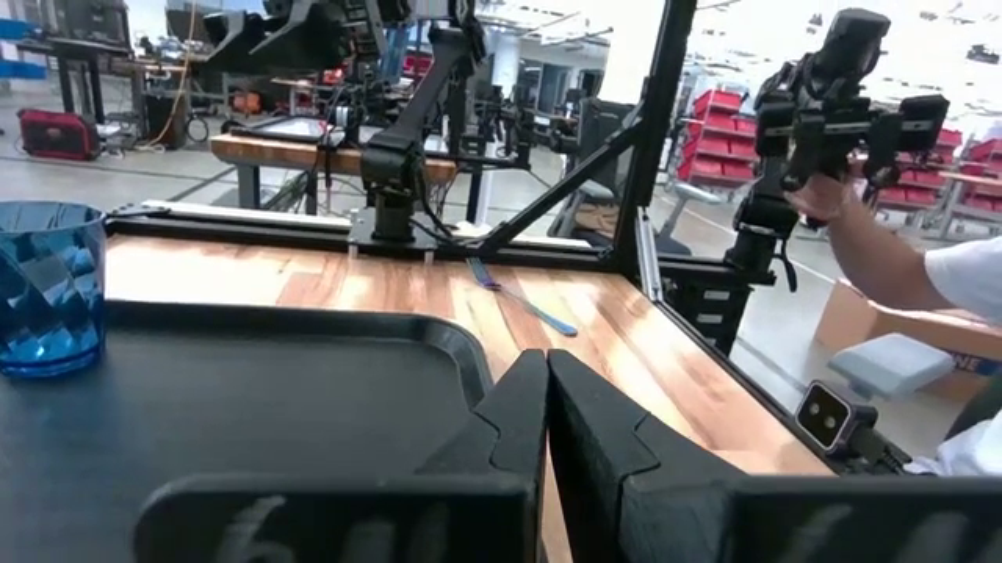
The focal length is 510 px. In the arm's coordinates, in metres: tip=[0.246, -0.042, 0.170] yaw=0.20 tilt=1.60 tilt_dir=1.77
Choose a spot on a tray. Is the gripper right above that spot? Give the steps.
Tray: pixel (235, 390)
Going straight down, the gripper lands: below the image
Offset right in the image ≈ -0.201 m
Offset up in the image ≈ 0.252 m
Image right, in the arm's axes = (cos(yaw), sin(yaw)) = (cos(0.20), sin(0.20)) = (0.980, 0.199)
Image up, in the arm's axes = (-sin(yaw), cos(yaw)) = (-0.199, 0.980)
Move = offset right × image right + offset up × image up = -0.201 × (0.980, 0.199) + 0.252 × (-0.199, 0.980) = (-0.247, 0.207) m
New position = tip + move = (0.246, -0.042) + (-0.247, 0.207) = (-0.001, 0.165) m
Length of the move = √((-0.247)² + 0.207²) = 0.322 m
Lined up (within 0.02 m)? 0.322 ≥ 0.02, so no
